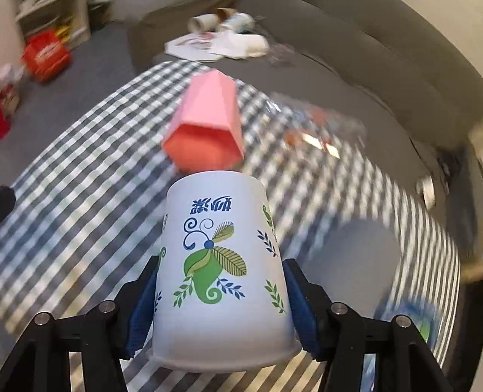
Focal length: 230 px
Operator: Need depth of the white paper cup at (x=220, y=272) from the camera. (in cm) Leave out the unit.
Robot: 8.0
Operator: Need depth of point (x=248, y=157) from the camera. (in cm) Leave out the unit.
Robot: 23.6
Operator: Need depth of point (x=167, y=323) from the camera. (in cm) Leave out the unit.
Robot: 7.4
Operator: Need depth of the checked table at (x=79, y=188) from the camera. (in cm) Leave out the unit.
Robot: 17.8
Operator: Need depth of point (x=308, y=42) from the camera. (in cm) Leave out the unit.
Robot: 76.8
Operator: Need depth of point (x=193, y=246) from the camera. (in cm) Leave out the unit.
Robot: 8.6
